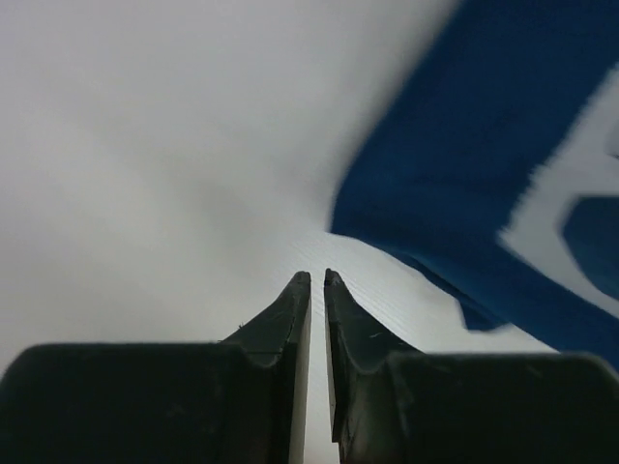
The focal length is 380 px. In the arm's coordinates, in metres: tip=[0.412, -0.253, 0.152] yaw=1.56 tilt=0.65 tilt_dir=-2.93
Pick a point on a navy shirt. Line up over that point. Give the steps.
Navy shirt: at (464, 145)
Spot straight below the gripper: (347, 219)
Error right in the picture ~ 0.072 m
Error up in the picture ~ 0.051 m
Picture right, in the arm's axes = (cos(yaw), sin(yaw)) = (cos(1.56), sin(1.56)) = (0.011, 1.000)
Picture up, in the arm's axes = (-sin(yaw), cos(yaw)) = (-1.000, 0.011)
Move = error right * picture right + error up * picture up = 0.072 * (0.011, 1.000) + 0.051 * (-1.000, 0.011) = (-0.050, 0.073) m
New position = tip + move = (0.412, -0.253) + (-0.050, 0.073) = (0.362, -0.180) m
Distance to move = sqrt((-0.050)**2 + 0.073**2) = 0.088 m
Lined up before the move (within 0.02 m)? 0.088 >= 0.02, so no
